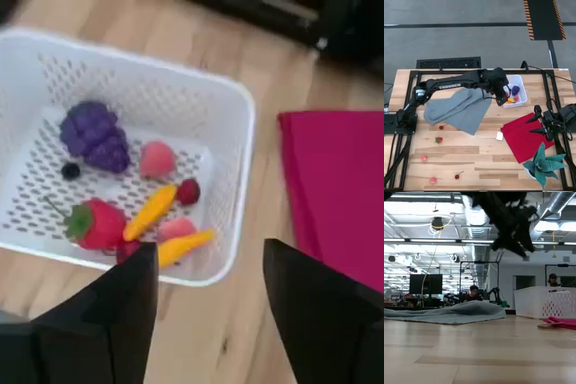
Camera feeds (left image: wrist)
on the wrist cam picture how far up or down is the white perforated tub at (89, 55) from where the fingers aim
Up by 65 millimeters
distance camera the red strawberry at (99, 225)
254 millimeters
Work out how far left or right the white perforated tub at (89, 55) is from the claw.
Left by 75 millimeters
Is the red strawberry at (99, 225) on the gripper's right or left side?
Left
